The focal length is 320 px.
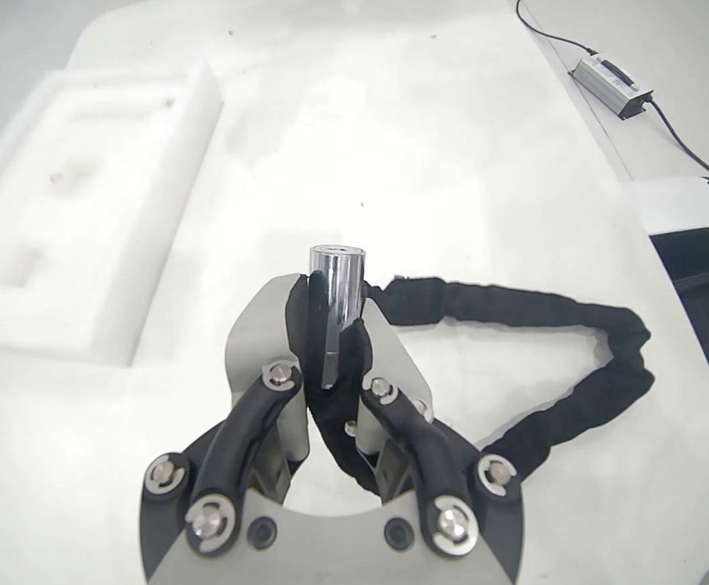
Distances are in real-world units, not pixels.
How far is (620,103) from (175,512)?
1.630m

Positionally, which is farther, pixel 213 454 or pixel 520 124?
pixel 520 124

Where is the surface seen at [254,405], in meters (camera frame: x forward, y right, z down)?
(0.078, -0.025, 0.028)

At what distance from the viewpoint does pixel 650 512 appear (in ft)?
0.604

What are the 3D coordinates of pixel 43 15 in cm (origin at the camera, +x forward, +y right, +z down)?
(163.5, -183.7, -165.7)

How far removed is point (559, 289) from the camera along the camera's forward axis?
0.813ft

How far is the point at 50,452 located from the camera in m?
0.200

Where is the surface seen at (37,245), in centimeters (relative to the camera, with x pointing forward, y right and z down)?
(23.8, -26.2, -4.0)

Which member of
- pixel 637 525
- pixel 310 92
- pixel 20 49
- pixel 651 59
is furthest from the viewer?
pixel 20 49

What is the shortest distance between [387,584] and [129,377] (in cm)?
24.8

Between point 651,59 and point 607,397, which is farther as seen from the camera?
point 651,59

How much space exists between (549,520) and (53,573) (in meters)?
0.317

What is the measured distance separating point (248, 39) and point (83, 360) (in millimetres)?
417

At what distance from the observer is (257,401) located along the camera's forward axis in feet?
0.257

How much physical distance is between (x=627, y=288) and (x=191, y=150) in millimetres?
391

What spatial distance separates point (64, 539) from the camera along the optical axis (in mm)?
177

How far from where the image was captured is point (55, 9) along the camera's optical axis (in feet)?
5.413

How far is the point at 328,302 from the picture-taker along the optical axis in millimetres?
111

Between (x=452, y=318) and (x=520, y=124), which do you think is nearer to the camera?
(x=452, y=318)

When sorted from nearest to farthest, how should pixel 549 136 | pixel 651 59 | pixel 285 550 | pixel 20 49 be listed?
1. pixel 285 550
2. pixel 549 136
3. pixel 651 59
4. pixel 20 49

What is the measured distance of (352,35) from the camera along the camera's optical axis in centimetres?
39.0

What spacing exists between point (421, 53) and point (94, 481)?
509 mm

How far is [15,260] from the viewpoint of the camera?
0.764 feet
